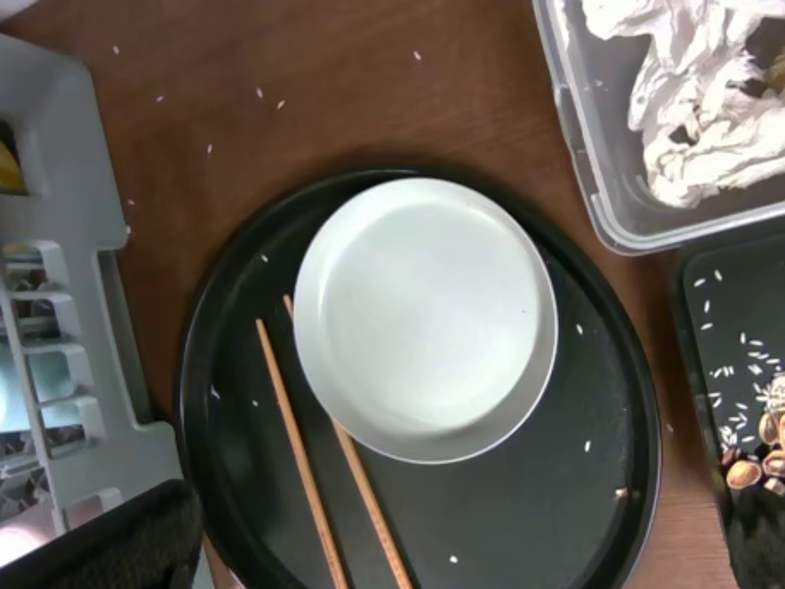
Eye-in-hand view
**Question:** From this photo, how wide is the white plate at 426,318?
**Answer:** Approx. 179 millimetres

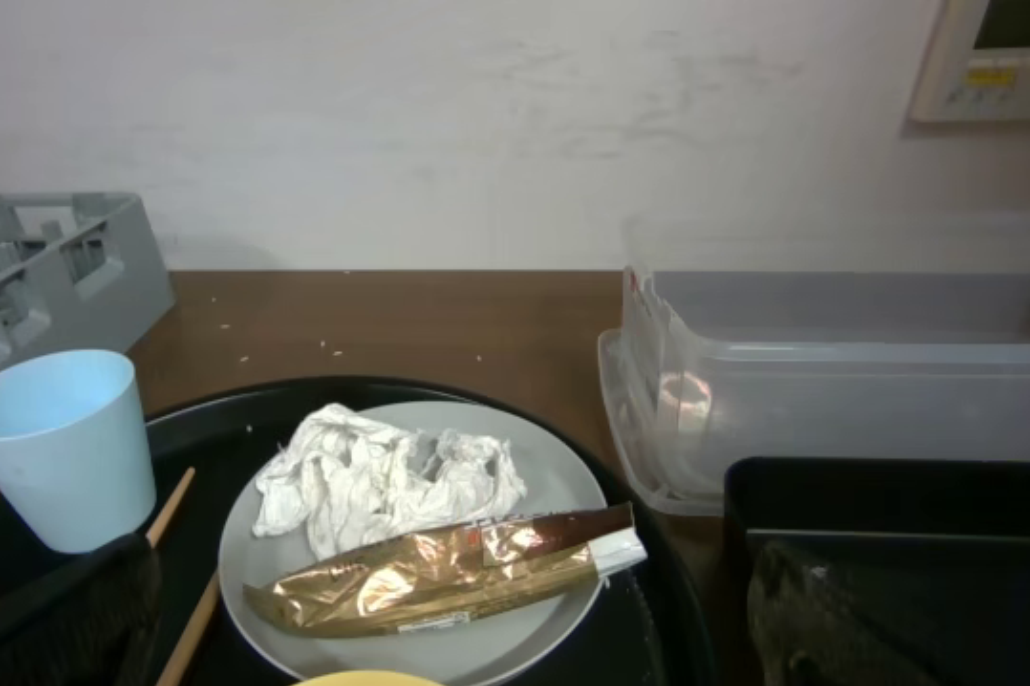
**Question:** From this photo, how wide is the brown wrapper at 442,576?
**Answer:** Approx. 38 millimetres

